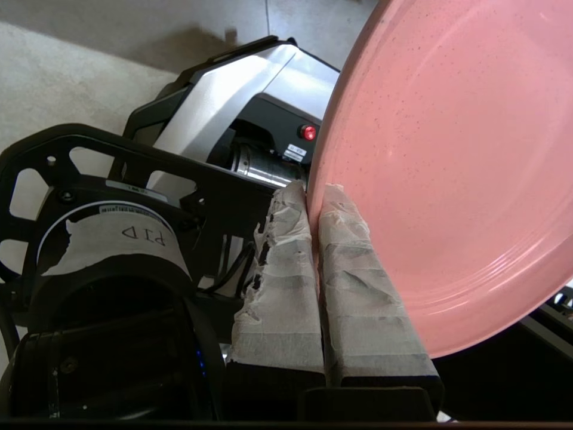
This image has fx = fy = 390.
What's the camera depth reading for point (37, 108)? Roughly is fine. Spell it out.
Seventy-four centimetres
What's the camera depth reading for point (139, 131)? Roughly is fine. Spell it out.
Sixty-four centimetres
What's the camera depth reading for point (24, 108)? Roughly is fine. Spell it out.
Seventy-three centimetres
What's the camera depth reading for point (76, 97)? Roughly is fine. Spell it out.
Seventy-six centimetres
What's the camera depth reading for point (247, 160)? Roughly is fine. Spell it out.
Seventy-four centimetres
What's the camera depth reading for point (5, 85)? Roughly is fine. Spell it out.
Seventy-one centimetres
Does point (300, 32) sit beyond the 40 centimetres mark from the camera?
Yes
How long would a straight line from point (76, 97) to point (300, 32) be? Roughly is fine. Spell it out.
Fifty centimetres
